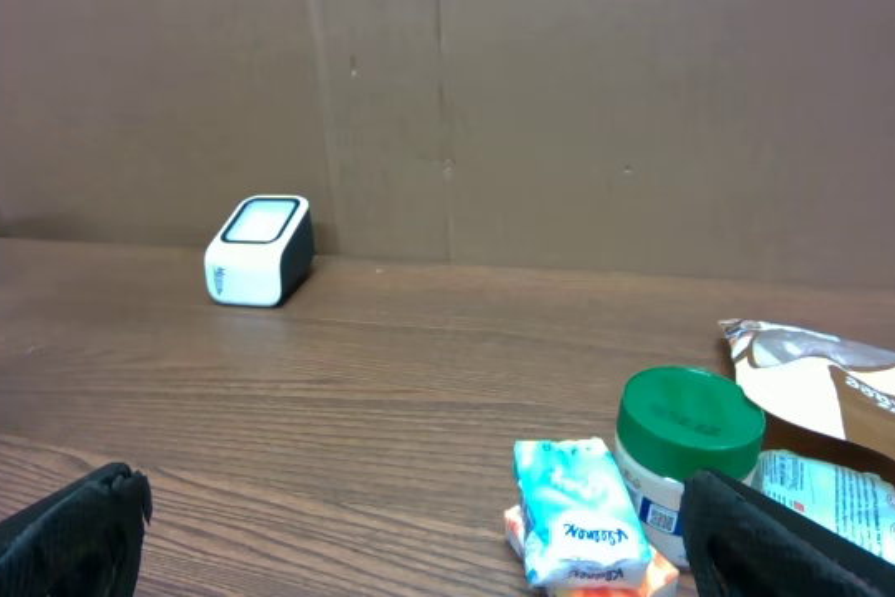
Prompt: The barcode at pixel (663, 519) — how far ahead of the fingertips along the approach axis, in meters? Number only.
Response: 0.121

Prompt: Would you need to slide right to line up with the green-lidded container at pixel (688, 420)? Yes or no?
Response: yes

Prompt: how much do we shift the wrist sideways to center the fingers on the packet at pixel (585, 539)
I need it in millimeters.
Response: right by 71

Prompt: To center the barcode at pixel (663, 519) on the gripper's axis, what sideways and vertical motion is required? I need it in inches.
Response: right by 4.6, down by 5.4

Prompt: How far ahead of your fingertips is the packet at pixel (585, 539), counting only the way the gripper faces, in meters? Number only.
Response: 0.101

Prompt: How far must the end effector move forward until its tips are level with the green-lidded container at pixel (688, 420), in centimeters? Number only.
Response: 14.1

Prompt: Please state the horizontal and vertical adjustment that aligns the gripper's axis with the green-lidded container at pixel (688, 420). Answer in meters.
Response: right by 0.127, down by 0.091

